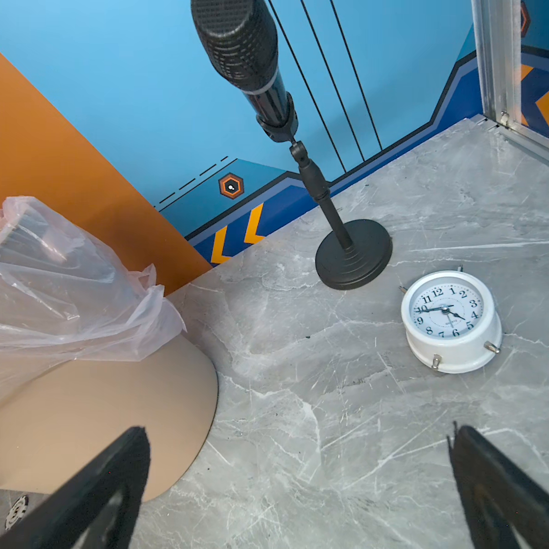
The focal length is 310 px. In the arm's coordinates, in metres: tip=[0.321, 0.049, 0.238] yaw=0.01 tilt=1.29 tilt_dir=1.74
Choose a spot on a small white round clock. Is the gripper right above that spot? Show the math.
Small white round clock: at (448, 318)
Where the gripper would land: (439, 528)
Offset right in the image ~ 0.059 m
Offset up in the image ~ 0.138 m
Image right, in the arm's axes = (cos(yaw), sin(yaw)) = (cos(0.01), sin(0.01)) = (1.000, 0.010)
Image up, in the arm's axes = (-sin(yaw), cos(yaw)) = (-0.010, 1.000)
Move = offset right * image right + offset up * image up = 0.059 * (1.000, 0.010) + 0.138 * (-0.010, 1.000) = (0.058, 0.139) m
Target = tip + move = (0.321, 0.049) + (0.058, 0.139) = (0.379, 0.188) m
Length of the move = sqrt(0.058**2 + 0.139**2) = 0.151 m
Lined up (within 0.02 m)? 0.151 >= 0.02, so no
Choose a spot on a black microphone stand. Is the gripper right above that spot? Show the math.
Black microphone stand: at (349, 256)
Where the gripper would land: (439, 528)
Offset right in the image ~ -0.028 m
Offset up in the image ~ 0.279 m
Image right, in the arm's axes = (cos(yaw), sin(yaw)) = (cos(0.01), sin(0.01)) = (1.000, 0.010)
Image up, in the arm's axes = (-sin(yaw), cos(yaw)) = (-0.010, 1.000)
Move = offset right * image right + offset up * image up = -0.028 * (1.000, 0.010) + 0.279 * (-0.010, 1.000) = (-0.031, 0.279) m
Target = tip + move = (0.321, 0.049) + (-0.031, 0.279) = (0.290, 0.328) m
Length of the move = sqrt((-0.031)**2 + 0.279**2) = 0.281 m
Lined up (within 0.02 m)? 0.281 >= 0.02, so no
